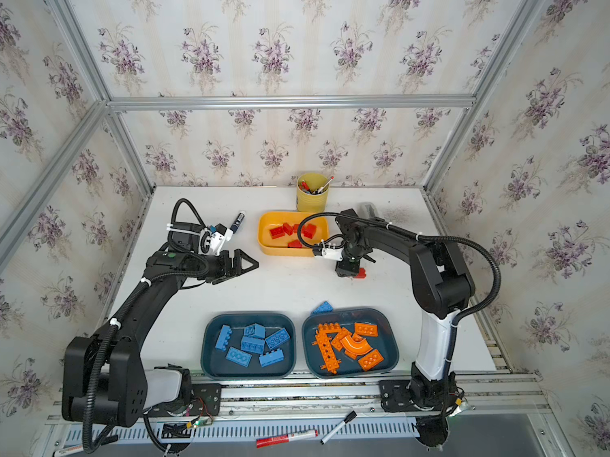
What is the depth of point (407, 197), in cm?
123.6
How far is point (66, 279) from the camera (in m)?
0.801
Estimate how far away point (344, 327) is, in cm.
85.4
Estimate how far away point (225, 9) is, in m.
0.808
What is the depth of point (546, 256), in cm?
76.5
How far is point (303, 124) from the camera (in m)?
1.082
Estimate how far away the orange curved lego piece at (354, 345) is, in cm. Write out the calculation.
Physical size: about 7.9 cm
Endpoints: (340, 340), (368, 350)
Size in the image = sqrt((368 - 340)^2 + (350 - 340)^2) = 30 px
Focal length: about 300 px
Depth = focal length * physical size / size in the image = 300 * 7.9 / 30 = 79.0 cm
